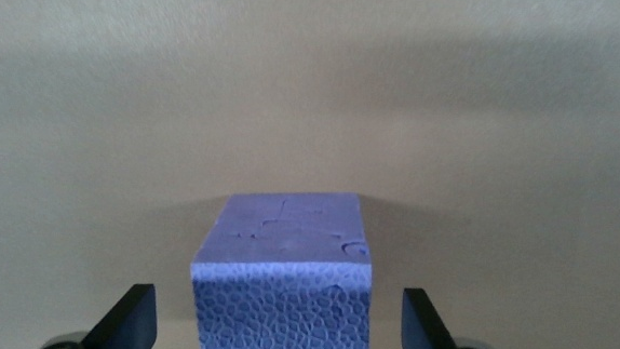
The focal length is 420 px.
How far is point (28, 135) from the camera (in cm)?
19.2
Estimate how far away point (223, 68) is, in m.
0.180
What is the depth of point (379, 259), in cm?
20.0
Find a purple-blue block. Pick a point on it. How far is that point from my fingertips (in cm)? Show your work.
Where the fingertips would meet: pixel (279, 308), depth ≈ 16.4 cm
Purple-blue block: pixel (282, 269), depth ≈ 13.7 cm
Ahead = object depth - fingertip depth = 13.7 - 16.4 = -2.7 cm
Right of the fingertips ≈ 0.3 cm
Down from the fingertips ≈ -2.3 cm
Straight-line distance = √(ahead² + right² + down²) = √((-2.7)² + 0.3² + (-2.3)²) = 3.6 cm
